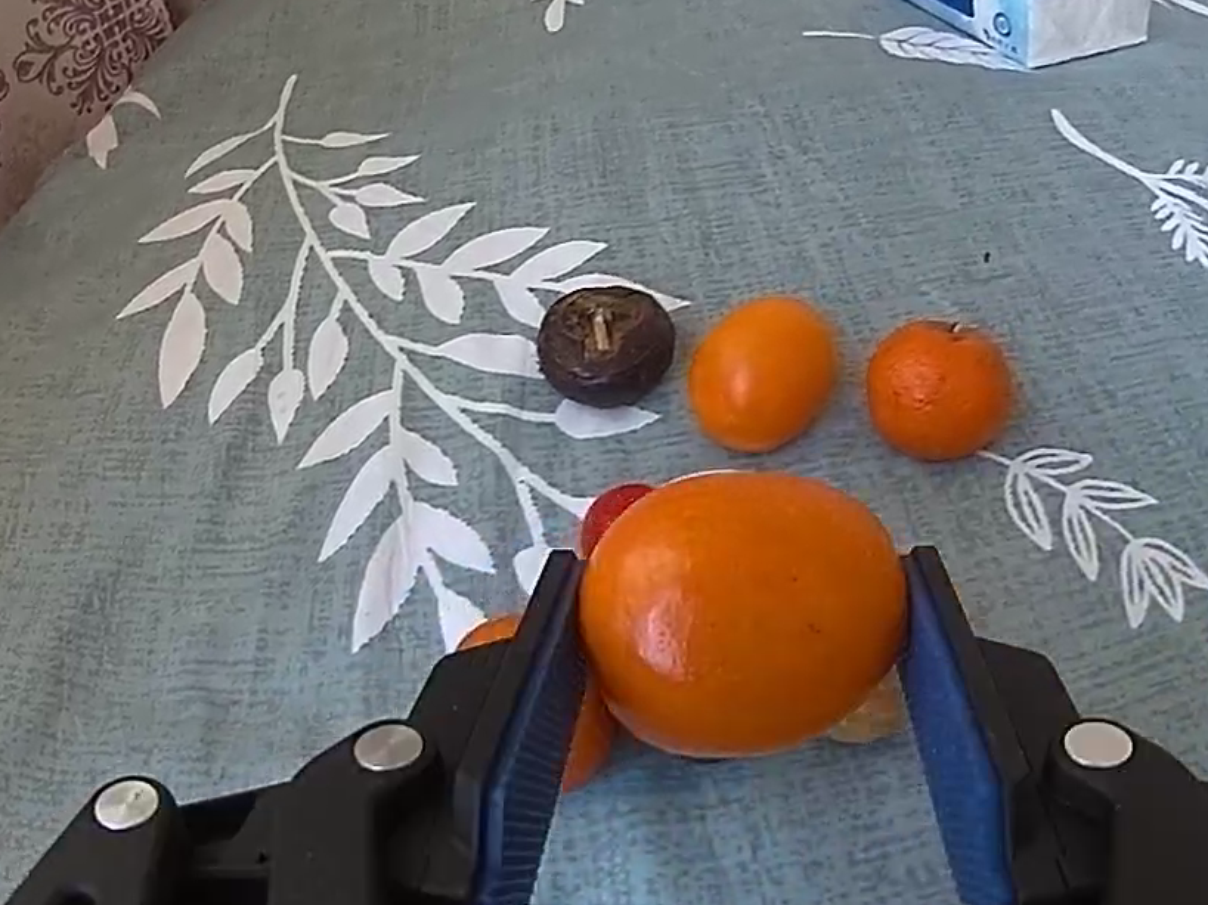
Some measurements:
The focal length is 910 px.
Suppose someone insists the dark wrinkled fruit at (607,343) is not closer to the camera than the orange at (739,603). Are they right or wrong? right
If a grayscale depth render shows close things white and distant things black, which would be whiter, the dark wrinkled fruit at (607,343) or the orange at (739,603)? the orange
